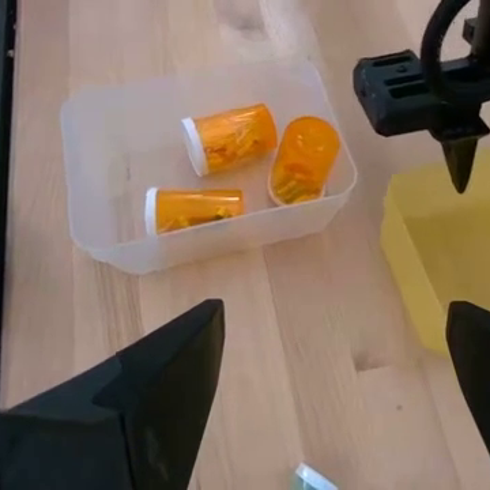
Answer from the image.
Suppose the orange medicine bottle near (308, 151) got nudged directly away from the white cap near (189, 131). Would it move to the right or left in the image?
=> Right
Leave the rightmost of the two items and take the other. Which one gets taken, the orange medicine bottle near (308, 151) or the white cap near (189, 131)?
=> The white cap
